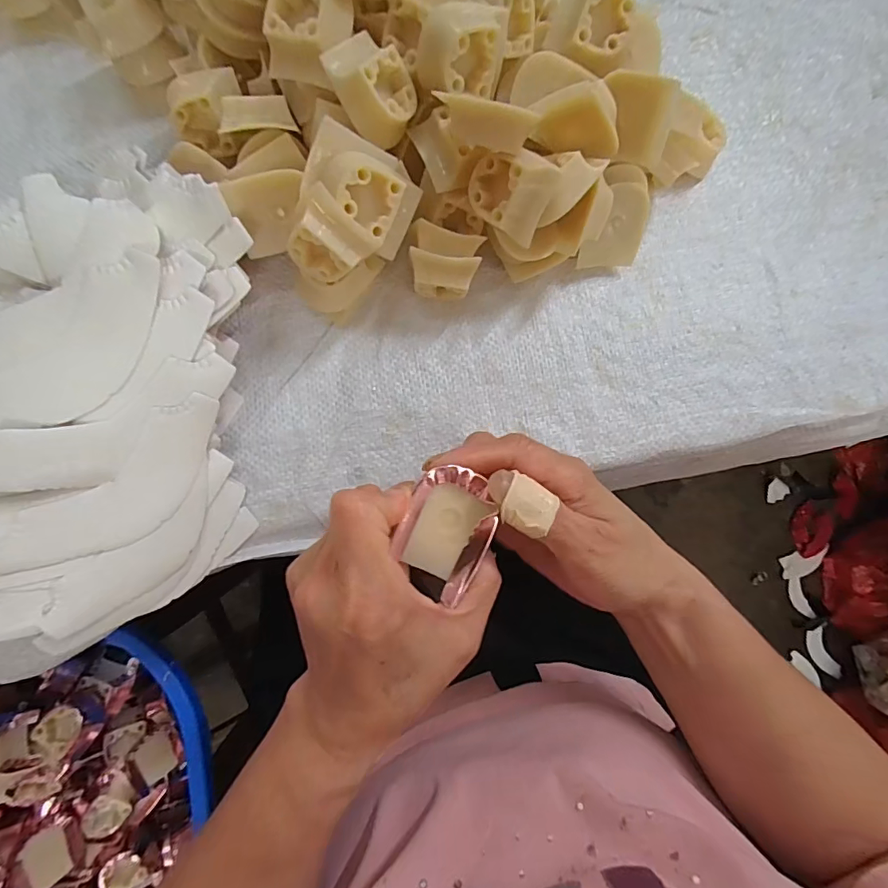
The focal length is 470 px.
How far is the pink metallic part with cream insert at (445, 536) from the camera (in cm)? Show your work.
Opposite edges: (474, 471), (419, 591)
Actual size ≈ 5.6 cm
Size in pixels = √((474 − 419)² + (591 − 471)²) = 132 px
Depth = focal length × actual size / size in pixels = 470 × 5.6 / 132 = 19.9 cm
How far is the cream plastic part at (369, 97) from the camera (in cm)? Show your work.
Opposite edges: (340, 42), (396, 145)
Actual size ≈ 5.7 cm
Size in pixels = √((396 − 340)² + (145 − 42)²) = 117 px
Depth = focal length × actual size / size in pixels = 470 × 5.7 / 117 = 22.9 cm
